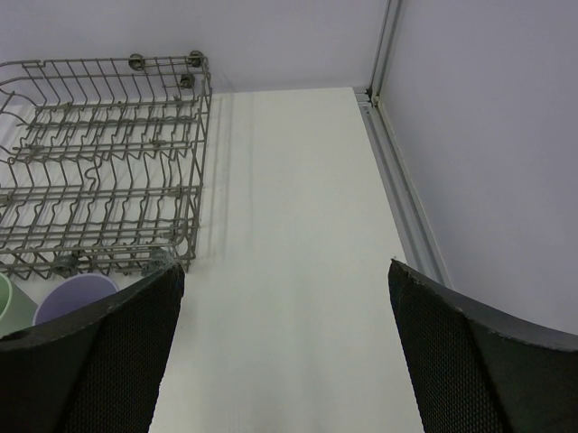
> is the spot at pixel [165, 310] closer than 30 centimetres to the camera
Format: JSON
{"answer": true}
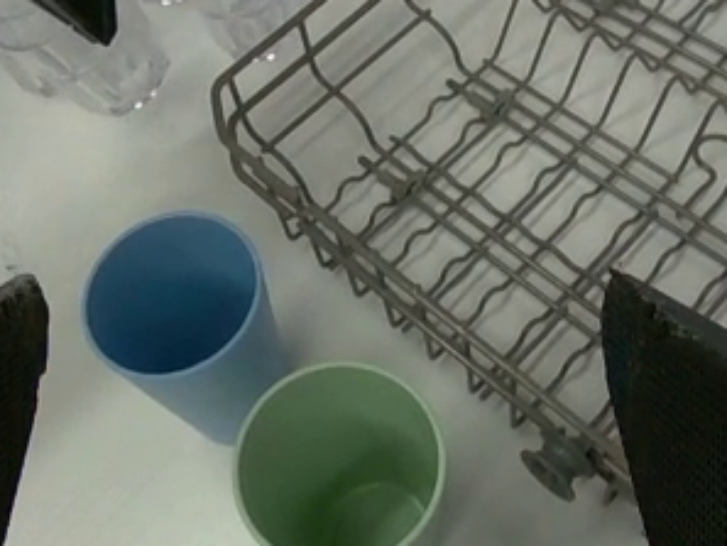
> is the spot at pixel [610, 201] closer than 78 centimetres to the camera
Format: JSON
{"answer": true}
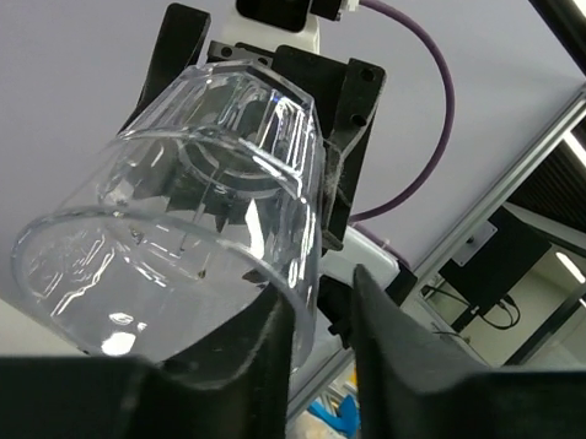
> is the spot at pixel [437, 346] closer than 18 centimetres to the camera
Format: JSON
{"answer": true}
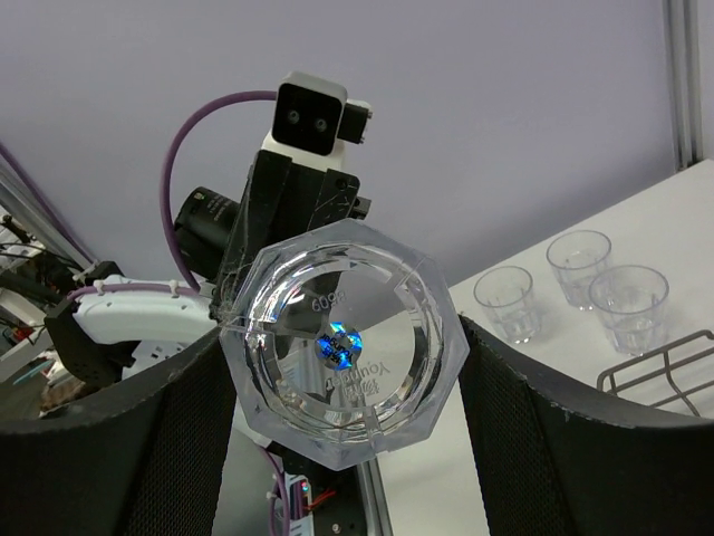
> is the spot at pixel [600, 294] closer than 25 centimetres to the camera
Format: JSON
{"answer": false}
